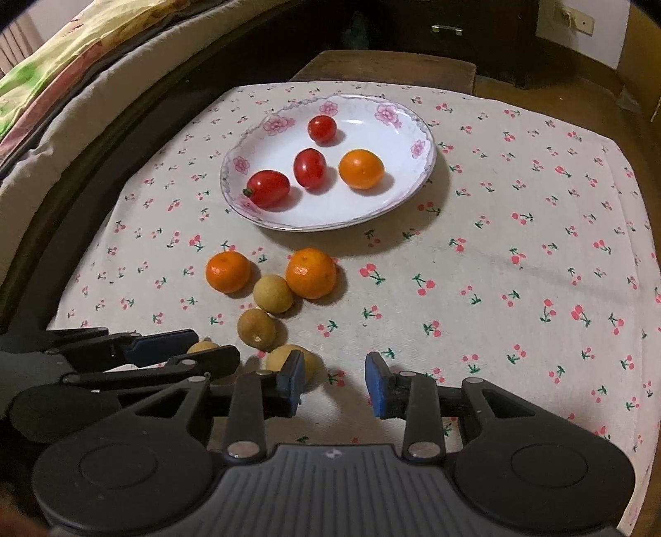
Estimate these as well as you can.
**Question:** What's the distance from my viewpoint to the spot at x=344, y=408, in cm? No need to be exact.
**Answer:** 18 cm

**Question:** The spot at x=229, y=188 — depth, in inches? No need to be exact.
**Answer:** 9 in

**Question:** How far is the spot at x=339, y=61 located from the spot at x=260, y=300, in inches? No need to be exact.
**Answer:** 17 in

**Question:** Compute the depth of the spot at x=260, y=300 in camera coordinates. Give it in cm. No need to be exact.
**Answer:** 20 cm

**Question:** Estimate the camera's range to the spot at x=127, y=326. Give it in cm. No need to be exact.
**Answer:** 23 cm

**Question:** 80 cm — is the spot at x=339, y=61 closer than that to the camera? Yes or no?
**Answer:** Yes

